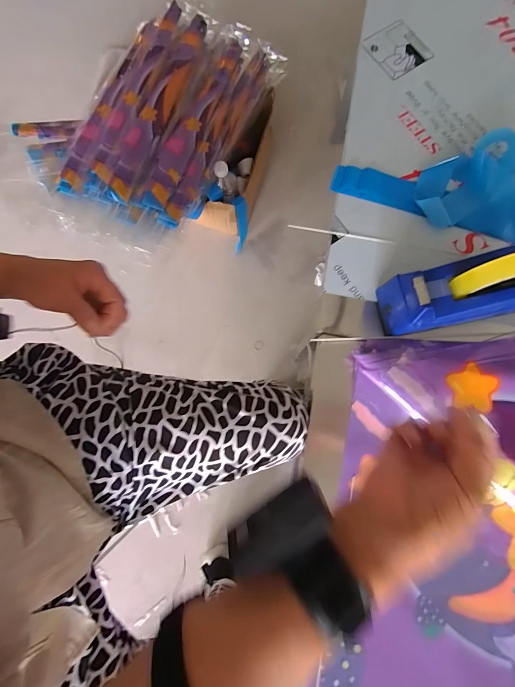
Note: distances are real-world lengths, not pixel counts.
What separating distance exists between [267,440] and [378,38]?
671mm

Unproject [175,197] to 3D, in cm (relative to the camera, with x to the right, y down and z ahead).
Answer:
(-17.0, -30.6, 65.1)

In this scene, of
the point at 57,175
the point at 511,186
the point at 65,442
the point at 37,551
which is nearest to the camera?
the point at 37,551

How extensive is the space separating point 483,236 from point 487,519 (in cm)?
38.2

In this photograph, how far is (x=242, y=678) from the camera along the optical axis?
17.5 cm

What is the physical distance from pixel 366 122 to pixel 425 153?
0.340ft

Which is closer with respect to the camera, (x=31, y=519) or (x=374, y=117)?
(x=31, y=519)

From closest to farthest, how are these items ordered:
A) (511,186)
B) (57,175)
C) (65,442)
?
(65,442)
(511,186)
(57,175)

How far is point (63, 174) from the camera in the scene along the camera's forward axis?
2.156 feet

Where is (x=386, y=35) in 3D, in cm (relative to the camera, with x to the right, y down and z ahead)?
(21.8, -52.3, 50.9)

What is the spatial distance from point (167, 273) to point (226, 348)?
28.0 centimetres

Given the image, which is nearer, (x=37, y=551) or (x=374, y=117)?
(x=37, y=551)

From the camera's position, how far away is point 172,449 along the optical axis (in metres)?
0.356

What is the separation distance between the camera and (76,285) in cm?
33.2

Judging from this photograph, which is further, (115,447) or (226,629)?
(115,447)

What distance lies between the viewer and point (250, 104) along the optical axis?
0.796 meters

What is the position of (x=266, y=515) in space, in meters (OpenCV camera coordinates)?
(0.006, 0.114, 0.213)

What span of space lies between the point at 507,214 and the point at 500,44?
32.2 cm

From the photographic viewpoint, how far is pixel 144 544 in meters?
0.794

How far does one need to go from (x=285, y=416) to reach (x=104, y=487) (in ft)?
0.700

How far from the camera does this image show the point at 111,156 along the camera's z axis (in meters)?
0.631

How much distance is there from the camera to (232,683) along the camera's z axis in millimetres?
176

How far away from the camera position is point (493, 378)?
0.375m
